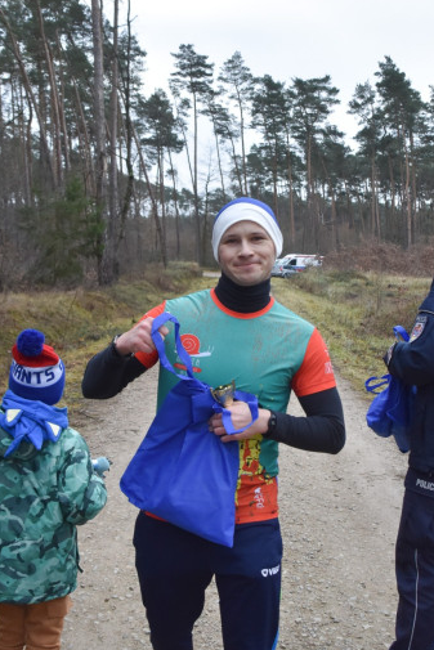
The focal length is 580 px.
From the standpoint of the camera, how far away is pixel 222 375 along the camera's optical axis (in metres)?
2.06

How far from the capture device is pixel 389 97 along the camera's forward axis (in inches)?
1494

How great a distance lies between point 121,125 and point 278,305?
3219 cm

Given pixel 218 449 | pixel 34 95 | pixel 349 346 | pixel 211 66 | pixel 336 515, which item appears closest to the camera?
pixel 218 449

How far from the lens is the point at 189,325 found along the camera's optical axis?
213 centimetres

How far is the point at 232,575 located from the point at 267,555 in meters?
0.14

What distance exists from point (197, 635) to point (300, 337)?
2.09 meters

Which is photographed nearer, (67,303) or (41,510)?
(41,510)

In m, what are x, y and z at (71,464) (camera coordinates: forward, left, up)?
(2.37, 0.60, -0.57)

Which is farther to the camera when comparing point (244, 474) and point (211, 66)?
point (211, 66)

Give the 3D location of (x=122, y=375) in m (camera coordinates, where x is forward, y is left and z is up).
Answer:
(2.17, 0.35, -0.19)

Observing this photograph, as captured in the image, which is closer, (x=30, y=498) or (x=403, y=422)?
(x=30, y=498)

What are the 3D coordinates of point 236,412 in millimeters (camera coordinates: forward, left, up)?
(1920, -63, -290)

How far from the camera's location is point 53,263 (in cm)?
1531

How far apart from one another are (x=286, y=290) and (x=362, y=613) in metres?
23.6

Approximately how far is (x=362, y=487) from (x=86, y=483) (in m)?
3.74

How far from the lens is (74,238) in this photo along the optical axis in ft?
50.8

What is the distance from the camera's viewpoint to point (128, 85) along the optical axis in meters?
23.8

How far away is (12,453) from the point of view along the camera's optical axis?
2.30 m

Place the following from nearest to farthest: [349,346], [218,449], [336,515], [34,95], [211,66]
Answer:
[218,449], [336,515], [349,346], [34,95], [211,66]

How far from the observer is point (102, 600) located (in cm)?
353

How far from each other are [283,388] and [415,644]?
1.46m

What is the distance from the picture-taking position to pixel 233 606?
205cm
